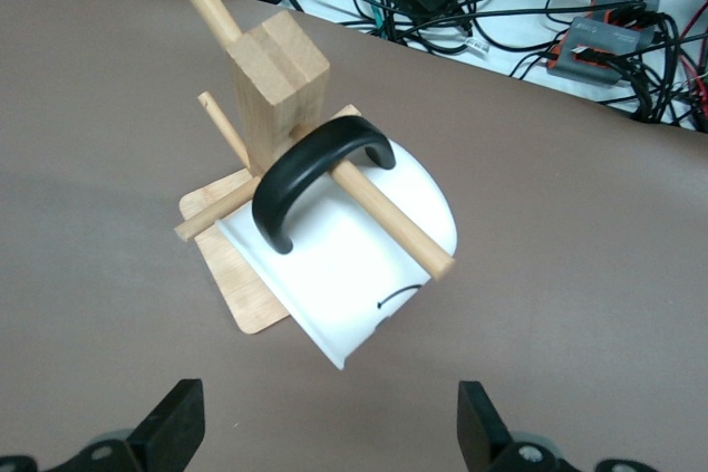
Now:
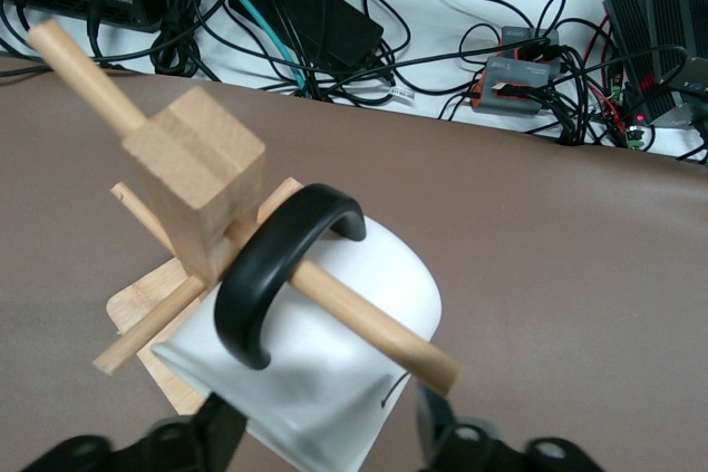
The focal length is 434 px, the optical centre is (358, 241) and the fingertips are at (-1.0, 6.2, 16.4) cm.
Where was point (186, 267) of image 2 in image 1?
[253, 168]
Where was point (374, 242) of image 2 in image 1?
[401, 169]
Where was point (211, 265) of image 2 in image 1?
[273, 159]
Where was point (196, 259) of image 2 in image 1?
[264, 156]
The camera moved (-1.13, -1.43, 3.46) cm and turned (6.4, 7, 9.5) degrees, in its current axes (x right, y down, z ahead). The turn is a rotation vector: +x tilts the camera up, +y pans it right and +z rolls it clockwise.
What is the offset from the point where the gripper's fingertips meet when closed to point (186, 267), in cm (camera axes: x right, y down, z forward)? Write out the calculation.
Match in image 1: (253, 168)
Lens distortion: small
With the camera's turn undone = (253, 168) rotated by (-6.4, -7, -9.5) degrees = (189, 238)
Disparity in y = 238 - 267 = -29 px
Pixels from centre = 238 - 241 = -3 px
Depth = (focal length * move down - pixels from centre * move ahead) / disparity = (434 * (-1.43) - (-3) * 3.46) / (-29) = (-620.62 - (-10.38)) / (-29) = -610.24 / (-29) = 21.0 cm
Right of the camera = (x - centre x) * depth / focal length = (186 - 358) * 21.0 / 434 = -8.3 cm
Down from the camera = (y - centre y) * depth / focal length = (267 - 241) * 21.0 / 434 = 1.3 cm
Offset = (right, down, depth) - fingertips = (-8.3, 1.3, 21.0) - (-1.0, 6.2, 16.4) = (-7.3, -4.9, 4.6) cm
Is that point where the fingertips would close? no
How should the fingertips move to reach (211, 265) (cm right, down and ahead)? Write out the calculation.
Match in image 1: (273, 159)
Lens distortion: small
With the camera's turn undone = (273, 159) rotated by (-6.4, -7, -9.5) degrees = (209, 226)
Disparity in y = 226 - 265 = -39 px
Pixels from centre = 226 - 241 = -15 px
Depth = (focal length * move down - pixels from centre * move ahead) / disparity = (434 * (-1.43) - (-15) * 3.46) / (-39) = (-620.62 - (-51.9)) / (-39) = -568.72 / (-39) = 14.6 cm
Right of the camera = (x - centre x) * depth / focal length = (211 - 358) * 14.6 / 434 = -4.9 cm
Down from the camera = (y - centre y) * depth / focal length = (265 - 241) * 14.6 / 434 = 0.8 cm
Offset = (right, down, depth) - fingertips = (-4.9, 0.8, 14.6) - (-1.0, 6.2, 16.4) = (-3.9, -5.4, -1.8) cm
Is that point where the fingertips would close? no
